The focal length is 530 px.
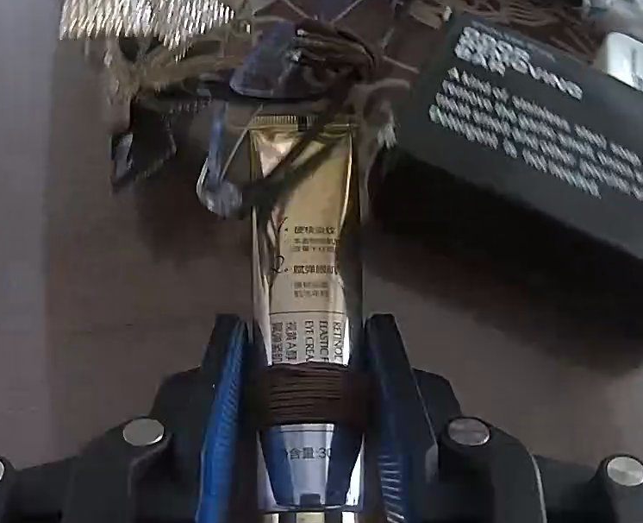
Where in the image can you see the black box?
(563, 169)

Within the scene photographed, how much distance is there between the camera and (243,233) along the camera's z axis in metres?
0.17

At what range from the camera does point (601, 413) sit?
0.14m

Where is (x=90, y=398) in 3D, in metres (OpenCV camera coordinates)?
(-0.066, 0.041, 0.141)

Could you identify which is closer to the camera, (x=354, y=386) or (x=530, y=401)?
(x=354, y=386)

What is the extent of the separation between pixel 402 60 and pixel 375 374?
0.14 meters

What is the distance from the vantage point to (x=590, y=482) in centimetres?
7.4

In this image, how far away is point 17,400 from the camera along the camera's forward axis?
13.9cm

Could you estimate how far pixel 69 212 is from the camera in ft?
0.54

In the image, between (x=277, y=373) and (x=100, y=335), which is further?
(x=100, y=335)

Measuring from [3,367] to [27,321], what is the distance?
17 millimetres

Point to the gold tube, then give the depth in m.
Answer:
(306,255), 0.122 m

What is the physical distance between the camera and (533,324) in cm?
15.6

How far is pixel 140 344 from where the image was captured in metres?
0.15

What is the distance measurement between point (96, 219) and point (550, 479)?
150mm

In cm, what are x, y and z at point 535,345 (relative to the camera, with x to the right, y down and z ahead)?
(6.5, 2.6, 15.3)

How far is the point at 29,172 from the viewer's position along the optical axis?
172 millimetres

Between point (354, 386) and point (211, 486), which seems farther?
point (354, 386)
